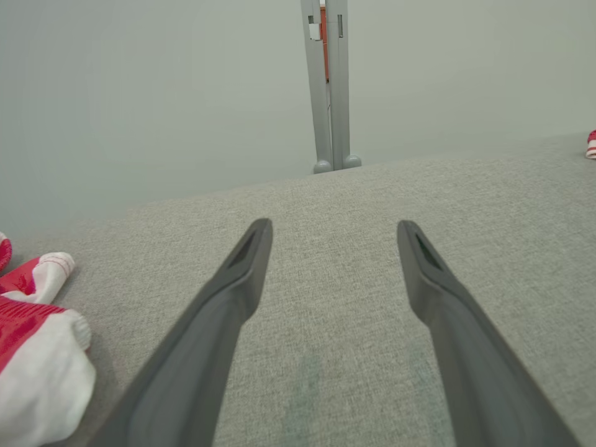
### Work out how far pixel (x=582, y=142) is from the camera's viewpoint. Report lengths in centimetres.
32

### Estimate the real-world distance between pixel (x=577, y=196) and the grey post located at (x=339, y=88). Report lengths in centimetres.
44

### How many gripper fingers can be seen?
Two

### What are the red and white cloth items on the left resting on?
A grey fabric-like surface

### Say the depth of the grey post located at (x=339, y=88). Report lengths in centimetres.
56

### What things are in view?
Two dark gripper fingers, red and white cloth items, a grey textured surface, two grey metal posts and a plain pale wall.

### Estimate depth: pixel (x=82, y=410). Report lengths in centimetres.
12

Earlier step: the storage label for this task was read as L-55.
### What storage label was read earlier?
L-55

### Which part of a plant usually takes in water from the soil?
The roots

